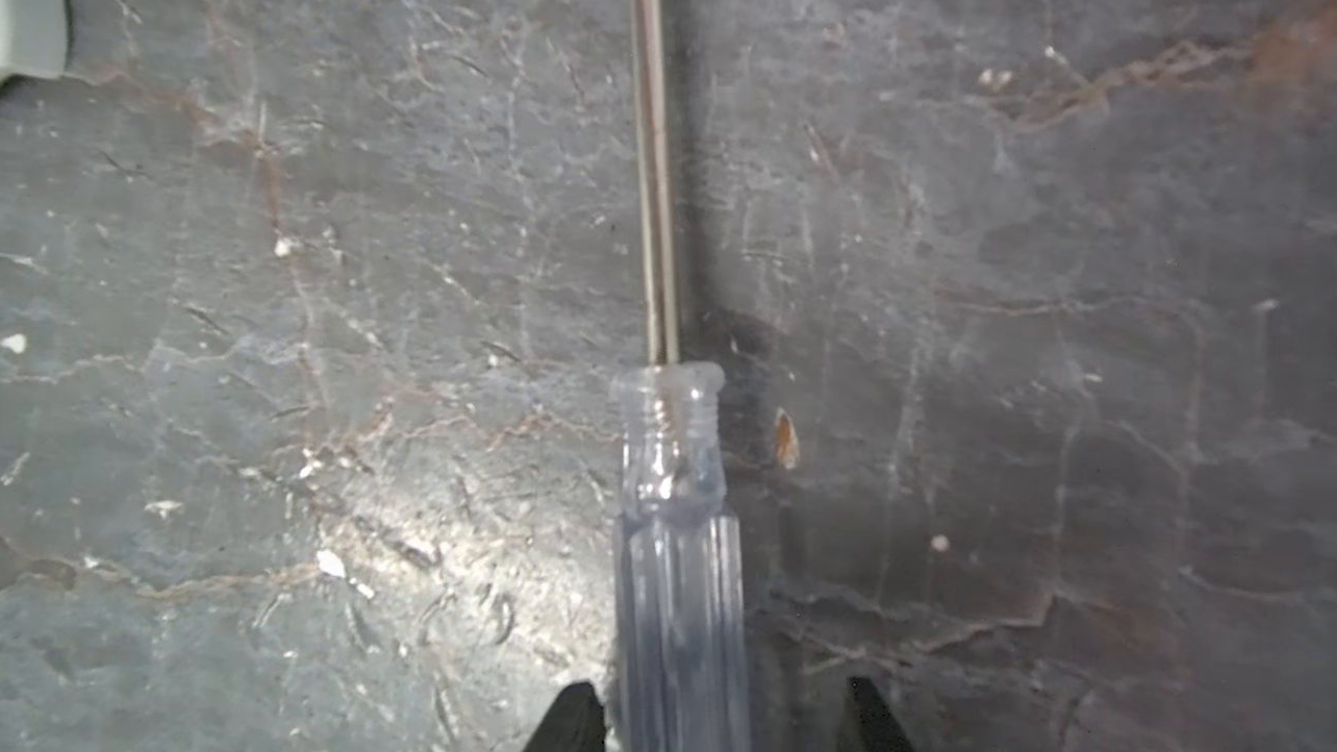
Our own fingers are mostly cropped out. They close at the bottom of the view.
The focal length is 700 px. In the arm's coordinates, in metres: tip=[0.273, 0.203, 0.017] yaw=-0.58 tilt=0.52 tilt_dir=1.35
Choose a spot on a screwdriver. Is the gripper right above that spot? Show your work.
Screwdriver: at (679, 601)
Going straight down, the gripper lands at: (713, 733)
Gap right in the image: about -0.004 m
Gap up in the image: about 0.017 m
Image right, in the arm's axes = (cos(yaw), sin(yaw)) = (cos(-0.58), sin(-0.58)) = (0.836, -0.548)
Image up, in the arm's axes = (-sin(yaw), cos(yaw)) = (0.548, 0.836)
Move = gap right * image right + gap up * image up = -0.004 * (0.836, -0.548) + 0.017 * (0.548, 0.836) = (0.006, 0.016) m
Target = tip + move = (0.273, 0.203) + (0.006, 0.016) = (0.279, 0.219) m
Length of the move = sqrt(0.006^2 + 0.016^2) = 0.017 m
Lined up (within 0.02 m)? 0.017 < 0.02, so yes
